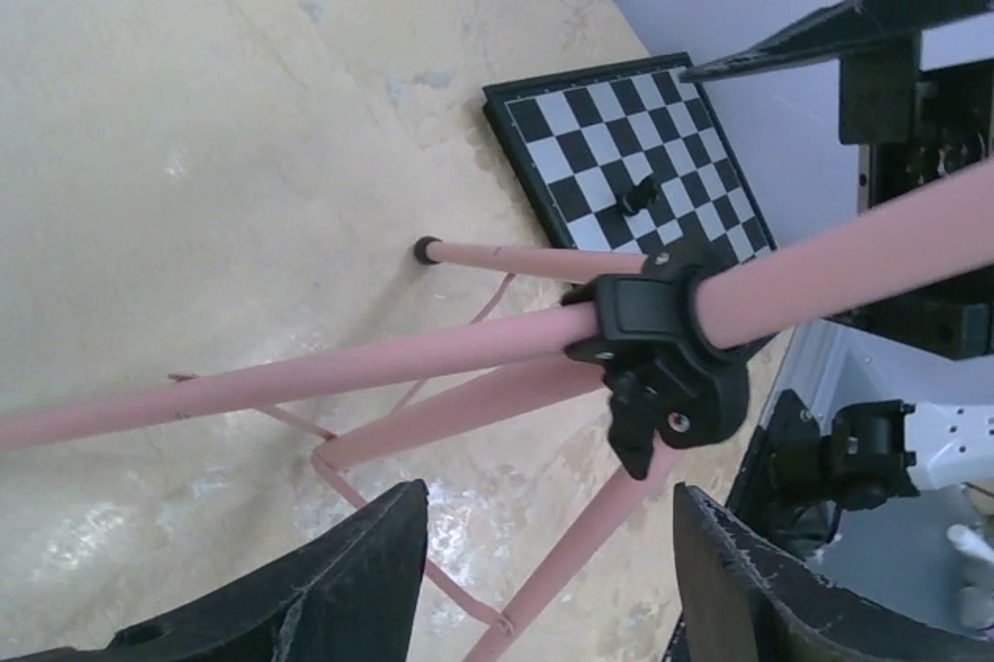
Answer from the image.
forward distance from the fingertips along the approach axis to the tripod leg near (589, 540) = 1.6 in
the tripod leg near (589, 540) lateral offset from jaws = 0.4 in to the right
